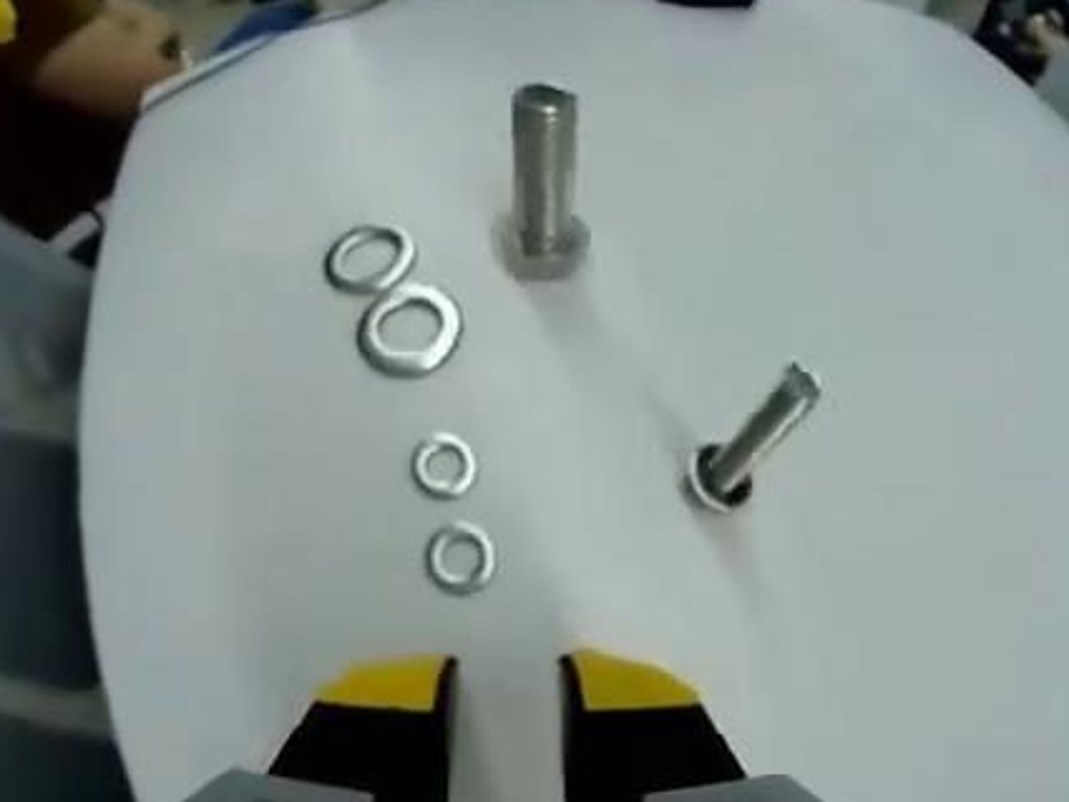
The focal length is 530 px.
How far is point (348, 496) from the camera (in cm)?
15.3
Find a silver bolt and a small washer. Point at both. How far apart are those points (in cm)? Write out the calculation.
Silver bolt: pixel (539, 237), depth ~ 17.1 cm
Small washer: pixel (456, 582), depth ~ 13.9 cm
Gap across the image ~ 10.8 cm
Depth gap = 17.1 - 13.9 = 3.2 cm
Straight-line distance = sqrt(gap across the image**2 + depth gap**2) = sqrt(10.8**2 + 3.2**2) = 11.3 cm
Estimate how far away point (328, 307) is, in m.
0.185
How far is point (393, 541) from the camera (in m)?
0.146
